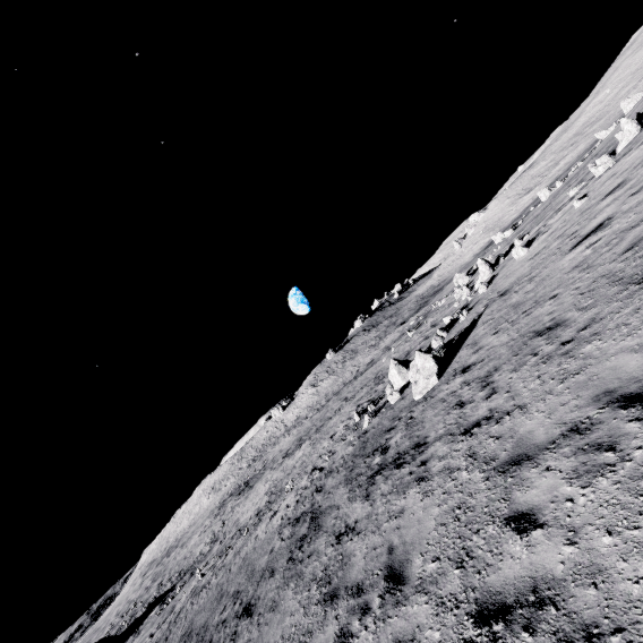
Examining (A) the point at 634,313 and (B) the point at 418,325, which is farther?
(B) the point at 418,325

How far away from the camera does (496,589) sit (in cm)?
376

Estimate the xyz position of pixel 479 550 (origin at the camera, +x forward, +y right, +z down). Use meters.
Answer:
(4.41, 1.88, 2.73)

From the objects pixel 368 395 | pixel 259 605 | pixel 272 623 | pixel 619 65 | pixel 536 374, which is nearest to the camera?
pixel 536 374

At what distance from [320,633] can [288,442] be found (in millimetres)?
54081

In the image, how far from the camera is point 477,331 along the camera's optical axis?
46.3 ft

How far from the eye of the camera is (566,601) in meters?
3.07

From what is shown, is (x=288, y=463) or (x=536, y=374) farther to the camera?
(x=288, y=463)

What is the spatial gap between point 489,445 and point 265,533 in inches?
555

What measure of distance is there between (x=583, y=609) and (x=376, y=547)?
4403 mm

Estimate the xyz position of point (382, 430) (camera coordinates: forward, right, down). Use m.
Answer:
(14.36, 2.38, 4.28)

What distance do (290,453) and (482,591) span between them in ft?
131

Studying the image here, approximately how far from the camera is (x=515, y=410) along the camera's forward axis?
642 centimetres

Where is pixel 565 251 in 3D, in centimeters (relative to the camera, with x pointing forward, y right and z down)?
(1201, 803, -230)

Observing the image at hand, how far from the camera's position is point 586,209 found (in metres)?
13.8

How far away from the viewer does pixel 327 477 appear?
51.6 ft

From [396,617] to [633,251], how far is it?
26.0 ft

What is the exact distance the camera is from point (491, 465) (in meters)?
5.66

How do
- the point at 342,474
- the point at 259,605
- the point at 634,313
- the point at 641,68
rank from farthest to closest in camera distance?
the point at 641,68
the point at 342,474
the point at 259,605
the point at 634,313

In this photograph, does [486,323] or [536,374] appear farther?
[486,323]

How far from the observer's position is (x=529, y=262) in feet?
52.5

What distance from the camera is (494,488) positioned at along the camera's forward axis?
5.15 m

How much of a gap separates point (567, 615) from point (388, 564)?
344cm
